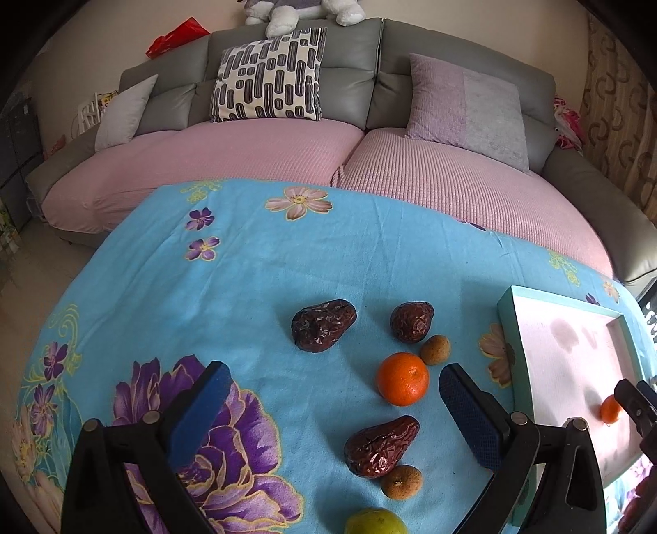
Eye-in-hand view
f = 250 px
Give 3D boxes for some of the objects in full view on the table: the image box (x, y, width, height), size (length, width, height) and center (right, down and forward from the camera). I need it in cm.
1. brown longan: [381, 465, 42, 35], [2.4, 2.4, 1.9], [4.5, 13.3, 10.9] cm
2. dried red date: [344, 415, 76, 64], [5.2, 3.2, 2.6], [3.5, 11.2, 12.4] cm
3. dried red date: [291, 299, 66, 54], [5.2, 3.2, 2.3], [-0.2, 4.5, 18.8] cm
4. dried red date: [390, 302, 44, 41], [3.9, 2.8, 2.4], [6.9, 4.6, 19.1] cm

